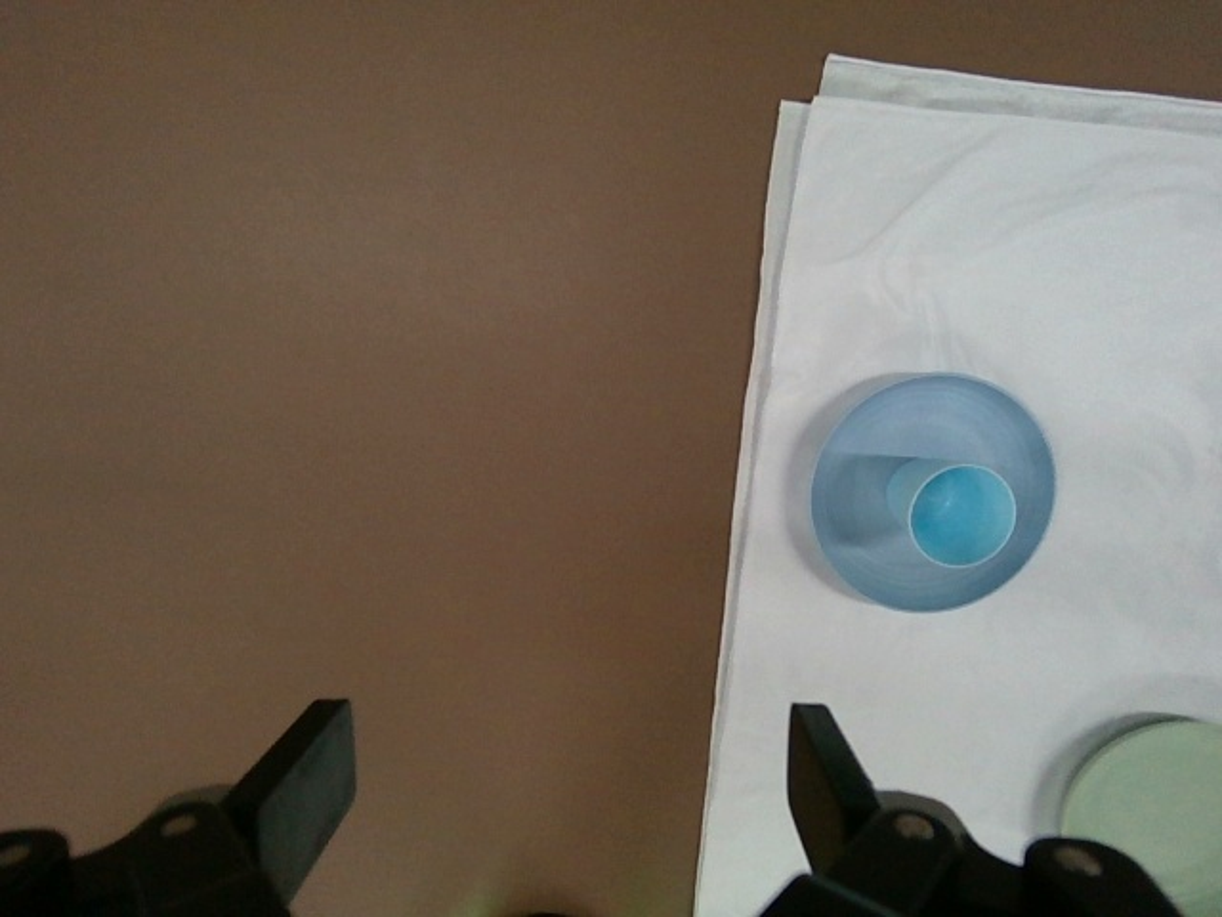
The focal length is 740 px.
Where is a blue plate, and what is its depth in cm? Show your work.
Pixel: (940, 415)
Endpoints: (844, 579), (1019, 405)
Span in pixels = √((1019 − 844)² + (579 − 405)²) = 247 px
Actual span ≈ 19.8 cm
Depth = focal length × actual span ÷ span in pixels = 740 × 19.8 ÷ 247 = 59.3 cm
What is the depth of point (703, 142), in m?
0.572
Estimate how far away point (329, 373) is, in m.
0.609
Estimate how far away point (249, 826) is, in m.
0.113
